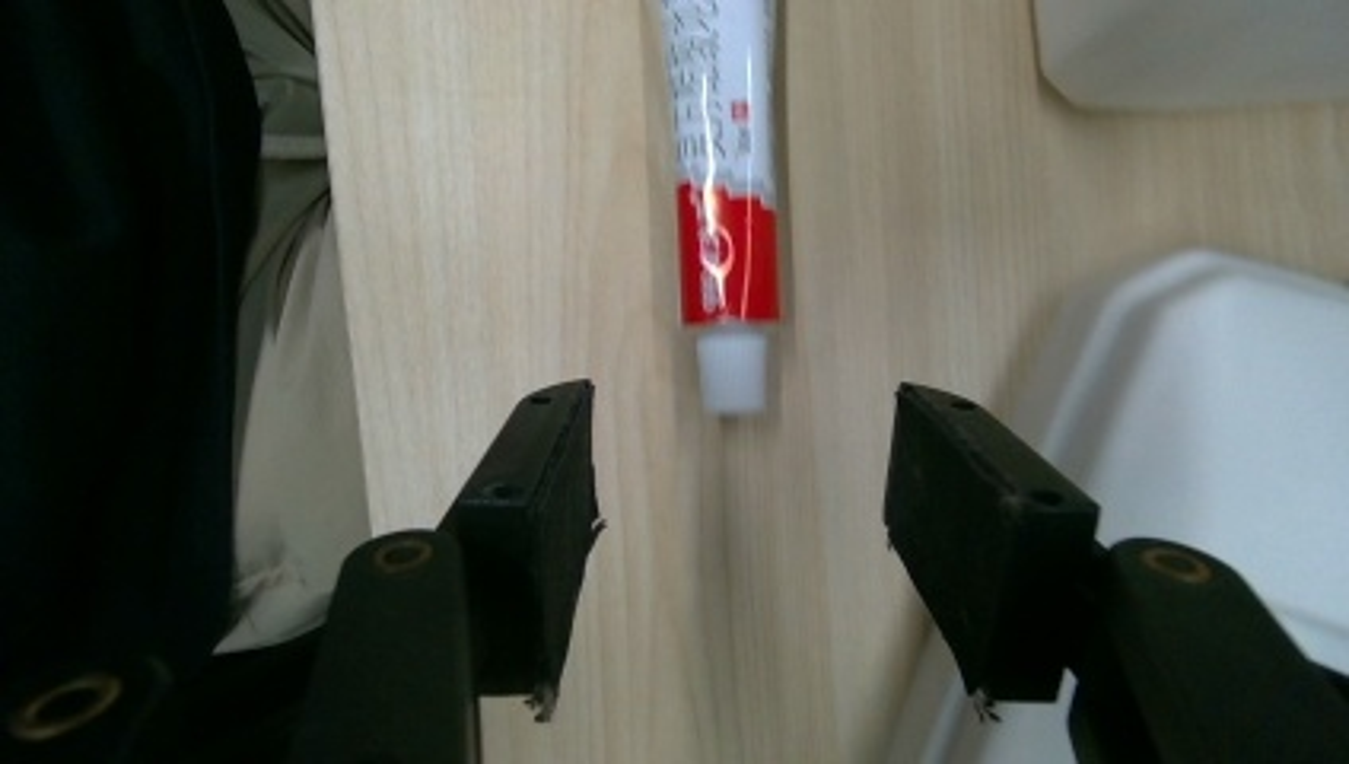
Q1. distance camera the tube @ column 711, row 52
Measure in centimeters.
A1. 14.0 centimeters

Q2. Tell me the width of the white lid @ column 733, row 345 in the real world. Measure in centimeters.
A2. 1.3 centimeters

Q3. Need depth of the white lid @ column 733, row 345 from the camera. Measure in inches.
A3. 5.6 inches

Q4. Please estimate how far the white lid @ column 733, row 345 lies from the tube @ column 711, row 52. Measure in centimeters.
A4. 6.0 centimeters

